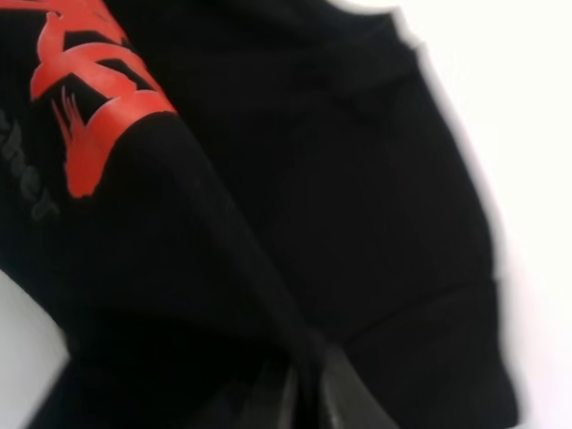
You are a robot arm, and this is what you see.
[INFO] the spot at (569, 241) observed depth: 26 centimeters
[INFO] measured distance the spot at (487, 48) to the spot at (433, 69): 3 centimeters
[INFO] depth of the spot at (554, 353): 25 centimeters
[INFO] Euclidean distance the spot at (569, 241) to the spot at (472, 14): 11 centimeters
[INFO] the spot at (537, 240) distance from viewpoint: 25 centimeters
